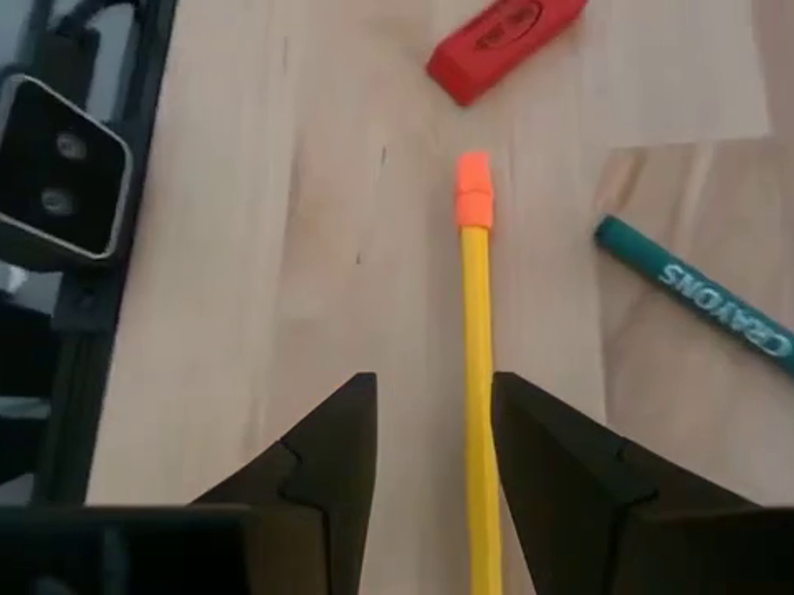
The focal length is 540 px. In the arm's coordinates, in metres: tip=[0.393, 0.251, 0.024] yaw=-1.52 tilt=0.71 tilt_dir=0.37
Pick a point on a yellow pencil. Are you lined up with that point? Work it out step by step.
Yellow pencil: pixel (478, 364)
Going straight down, the gripper lands at: (465, 410)
Error right in the image ~ 0.005 m
Error up in the image ~ 0.012 m
Image right, in the arm's axes = (cos(yaw), sin(yaw)) = (cos(-1.52), sin(-1.52)) = (0.051, -0.999)
Image up, in the arm's axes = (-sin(yaw), cos(yaw)) = (0.999, 0.051)
Move = error right * image right + error up * image up = 0.005 * (0.051, -0.999) + 0.012 * (0.999, 0.051) = (0.012, -0.004) m
Goal = tip + move = (0.393, 0.251) + (0.012, -0.004) = (0.405, 0.247) m
Distance to move = sqrt(0.012**2 + (-0.004)**2) = 0.013 m
Lined up (within 0.02 m)? 0.013 < 0.02, so yes
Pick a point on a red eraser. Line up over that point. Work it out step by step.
Red eraser: pixel (508, 47)
Going straight down, the gripper lands at: (465, 410)
Error right in the image ~ 0.019 m
Error up in the image ~ 0.109 m
Image right, in the arm's axes = (cos(yaw), sin(yaw)) = (cos(-1.52), sin(-1.52)) = (0.051, -0.999)
Image up, in the arm's axes = (-sin(yaw), cos(yaw)) = (0.999, 0.051)
Move = error right * image right + error up * image up = 0.019 * (0.051, -0.999) + 0.109 * (0.999, 0.051) = (0.110, -0.013) m
Goal = tip + move = (0.393, 0.251) + (0.110, -0.013) = (0.503, 0.238) m
Distance to move = sqrt(0.110**2 + (-0.013)**2) = 0.111 m
Lined up already (within 0.02 m)? 0.111 >= 0.02, so no
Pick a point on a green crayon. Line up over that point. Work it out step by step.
Green crayon: pixel (761, 331)
Going straight down, the gripper lands at: (465, 410)
Error right in the image ~ 0.070 m
Error up in the image ~ 0.016 m
Image right, in the arm's axes = (cos(yaw), sin(yaw)) = (cos(-1.52), sin(-1.52)) = (0.051, -0.999)
Image up, in the arm's axes = (-sin(yaw), cos(yaw)) = (0.999, 0.051)
Move = error right * image right + error up * image up = 0.070 * (0.051, -0.999) + 0.016 * (0.999, 0.051) = (0.020, -0.069) m
Goal = tip + move = (0.393, 0.251) + (0.020, -0.069) = (0.413, 0.182) m
Distance to move = sqrt(0.020**2 + (-0.069)**2) = 0.072 m
Lined up already (within 0.02 m)? 0.072 >= 0.02, so no
